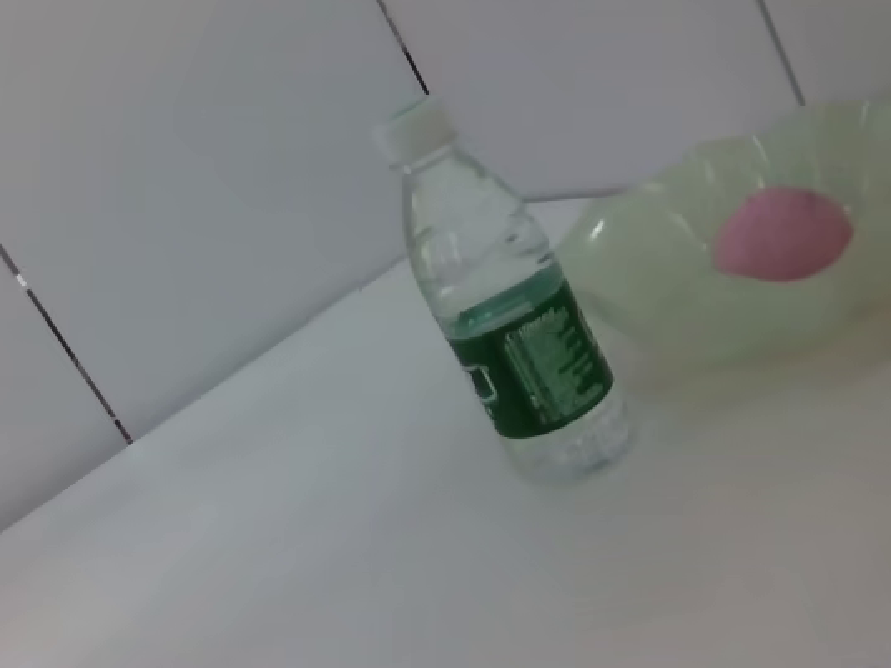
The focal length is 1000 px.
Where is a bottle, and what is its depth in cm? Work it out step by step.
Location: (489, 279)
Edges: (406, 110), (588, 473)
Span in pixels = √((588 − 406)² + (473 − 110)²) = 406 px
Physical span ≈ 17.7 cm
Depth = focal length × physical span ÷ span in pixels = 1000 × 17.7 ÷ 406 = 43.6 cm
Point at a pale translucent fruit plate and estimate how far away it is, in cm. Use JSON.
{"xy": [637, 251], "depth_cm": 58.3}
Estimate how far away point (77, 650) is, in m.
0.55
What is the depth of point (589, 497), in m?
0.43
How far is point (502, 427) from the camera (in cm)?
44.9
